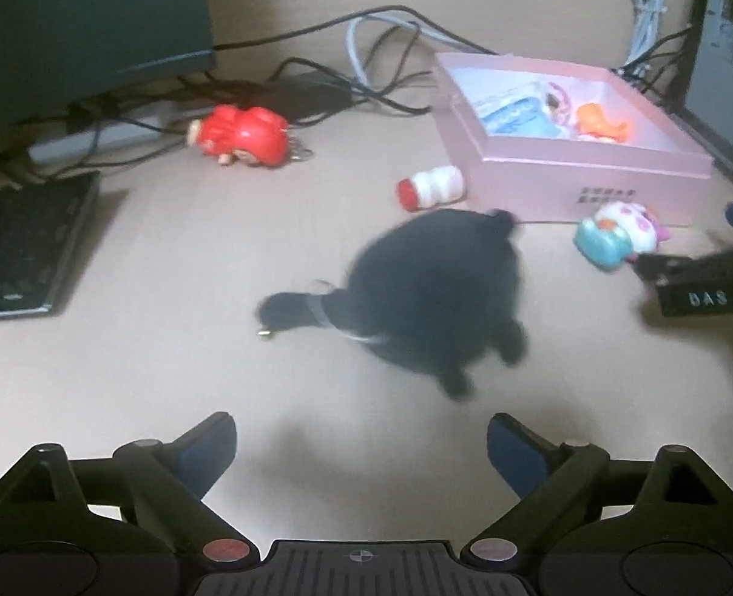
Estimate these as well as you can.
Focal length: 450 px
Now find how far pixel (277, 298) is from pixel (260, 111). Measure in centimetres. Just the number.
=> 17.1
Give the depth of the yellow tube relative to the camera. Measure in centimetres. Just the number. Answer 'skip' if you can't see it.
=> skip
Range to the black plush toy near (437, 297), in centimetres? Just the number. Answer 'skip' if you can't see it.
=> 25.0
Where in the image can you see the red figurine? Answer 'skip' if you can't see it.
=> (243, 137)
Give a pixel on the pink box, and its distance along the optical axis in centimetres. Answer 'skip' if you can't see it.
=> (589, 175), 26.5 cm
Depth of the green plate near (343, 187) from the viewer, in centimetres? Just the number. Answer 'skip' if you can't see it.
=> skip
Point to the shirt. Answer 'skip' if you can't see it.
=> skip
